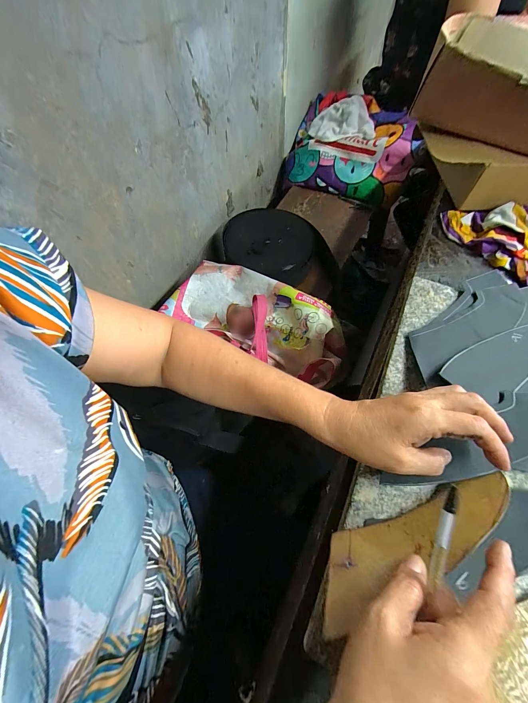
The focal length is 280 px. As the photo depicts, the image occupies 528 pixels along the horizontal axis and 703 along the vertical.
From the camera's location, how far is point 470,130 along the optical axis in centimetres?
42.7

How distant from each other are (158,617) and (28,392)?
0.891ft

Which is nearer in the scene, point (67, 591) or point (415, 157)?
point (67, 591)

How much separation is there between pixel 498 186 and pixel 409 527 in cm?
49.9

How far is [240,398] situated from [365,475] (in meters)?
0.143

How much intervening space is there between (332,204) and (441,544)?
85.6cm

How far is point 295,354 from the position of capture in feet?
1.722

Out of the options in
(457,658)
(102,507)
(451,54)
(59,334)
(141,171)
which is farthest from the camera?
(141,171)

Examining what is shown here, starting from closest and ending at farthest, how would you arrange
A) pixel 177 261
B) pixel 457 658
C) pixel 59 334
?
pixel 457 658 < pixel 59 334 < pixel 177 261

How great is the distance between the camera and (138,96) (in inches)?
16.62

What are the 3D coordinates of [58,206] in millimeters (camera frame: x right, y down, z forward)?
(-287, -203, 388)

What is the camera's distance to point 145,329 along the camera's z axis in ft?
0.909

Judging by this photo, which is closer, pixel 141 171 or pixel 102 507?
pixel 102 507

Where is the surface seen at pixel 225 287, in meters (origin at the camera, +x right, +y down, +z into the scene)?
(-0.083, -0.137, 0.595)

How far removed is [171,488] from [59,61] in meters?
0.554

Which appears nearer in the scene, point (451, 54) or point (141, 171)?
point (451, 54)

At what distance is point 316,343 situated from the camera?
0.497 meters

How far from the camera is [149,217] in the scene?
20.95 inches

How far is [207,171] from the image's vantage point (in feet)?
2.026

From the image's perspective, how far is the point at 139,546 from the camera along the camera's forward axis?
26.4 cm

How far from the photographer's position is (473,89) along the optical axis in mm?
370

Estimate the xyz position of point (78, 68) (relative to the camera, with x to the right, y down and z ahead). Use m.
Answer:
(-0.235, -0.360, 0.353)

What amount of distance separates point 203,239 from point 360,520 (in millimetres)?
685
